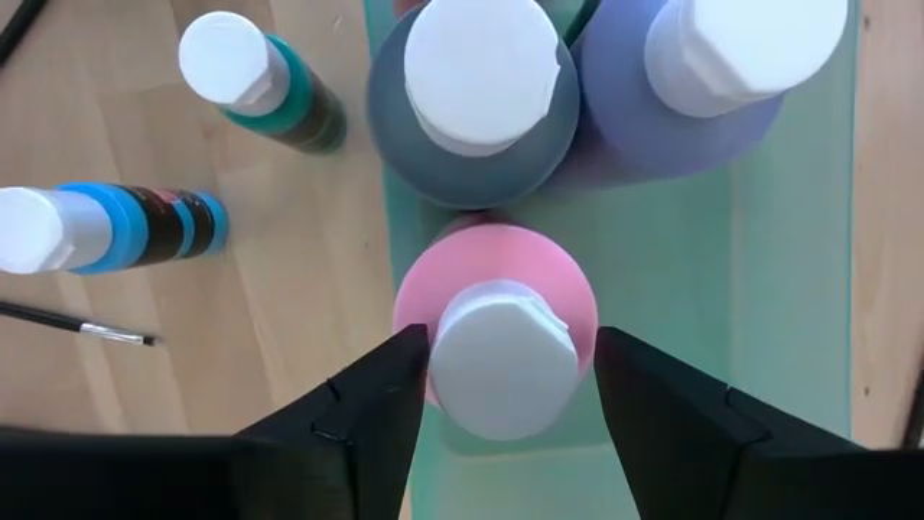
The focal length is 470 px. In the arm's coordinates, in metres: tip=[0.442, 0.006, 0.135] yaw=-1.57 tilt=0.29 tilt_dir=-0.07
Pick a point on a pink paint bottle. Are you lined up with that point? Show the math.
Pink paint bottle: pixel (495, 312)
Going straight down, the gripper lands at: (509, 346)
Error right in the picture ≈ -0.005 m
Error up in the picture ≈ 0.012 m
Picture right, in the arm's axes = (cos(yaw), sin(yaw)) = (cos(-1.57), sin(-1.57)) = (0.001, -1.000)
Picture up, in the arm's axes = (-sin(yaw), cos(yaw)) = (1.000, 0.001)
Move = error right × picture right + error up × picture up = -0.005 × (0.001, -1.000) + 0.012 × (1.000, 0.001) = (0.012, 0.005) m
Goal = tip + move = (0.442, 0.006) + (0.012, 0.005) = (0.454, 0.011) m
Length of the move = √(0.012² + 0.005²) = 0.013 m
Lined up (within 0.02 m)? 0.013 < 0.02, so yes
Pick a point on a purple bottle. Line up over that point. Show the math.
Purple bottle: pixel (679, 100)
Going straight down, the gripper lands at: (509, 346)
Error right in the picture ≈ 0.034 m
Error up in the picture ≈ 0.053 m
Picture right, in the arm's axes = (cos(yaw), sin(yaw)) = (cos(-1.57), sin(-1.57)) = (0.001, -1.000)
Picture up, in the arm's axes = (-sin(yaw), cos(yaw)) = (1.000, 0.001)
Move = error right × picture right + error up × picture up = 0.034 × (0.001, -1.000) + 0.053 × (1.000, 0.001) = (0.053, -0.034) m
Goal = tip + move = (0.442, 0.006) + (0.053, -0.034) = (0.495, -0.028) m
Length of the move = √(0.053² + (-0.034)²) = 0.063 m
Lined up before the move (within 0.02 m)? 0.063 ≥ 0.02, so no
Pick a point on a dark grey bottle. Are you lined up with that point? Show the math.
Dark grey bottle: pixel (472, 123)
Going straight down, the gripper lands at: (509, 346)
Error right in the picture ≈ -0.009 m
Error up in the picture ≈ 0.044 m
Picture right, in the arm's axes = (cos(yaw), sin(yaw)) = (cos(-1.57), sin(-1.57)) = (0.001, -1.000)
Picture up, in the arm's axes = (-sin(yaw), cos(yaw)) = (1.000, 0.001)
Move = error right × picture right + error up × picture up = -0.009 × (0.001, -1.000) + 0.044 × (1.000, 0.001) = (0.044, 0.009) m
Goal = tip + move = (0.442, 0.006) + (0.044, 0.009) = (0.486, 0.015) m
Length of the move = √(0.044² + 0.009²) = 0.045 m
Lined up (within 0.02 m)? 0.045 ≥ 0.02, so no
